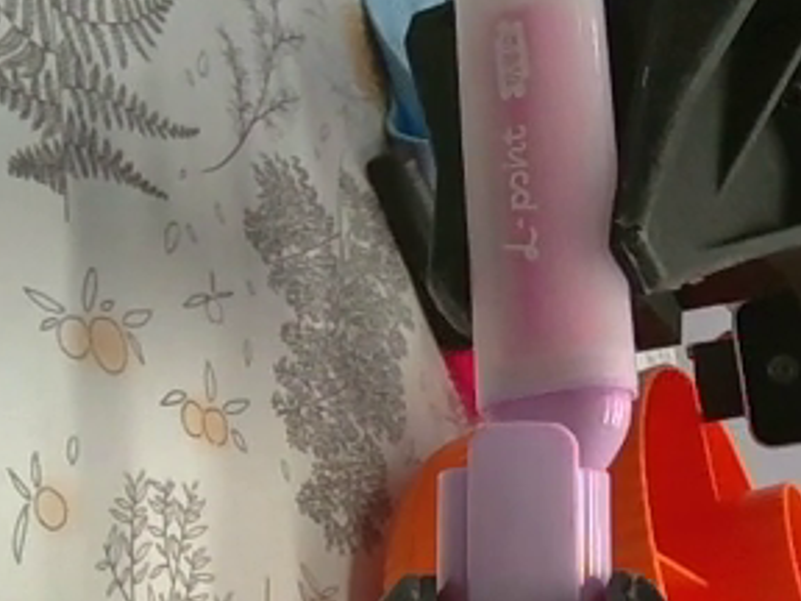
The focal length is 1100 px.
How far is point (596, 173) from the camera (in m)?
0.156
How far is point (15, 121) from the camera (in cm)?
23.1
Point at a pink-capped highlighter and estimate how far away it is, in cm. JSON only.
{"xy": [524, 563], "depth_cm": 13.9}
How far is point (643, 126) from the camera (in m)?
0.161
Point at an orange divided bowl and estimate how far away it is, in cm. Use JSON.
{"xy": [735, 555], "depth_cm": 30.3}
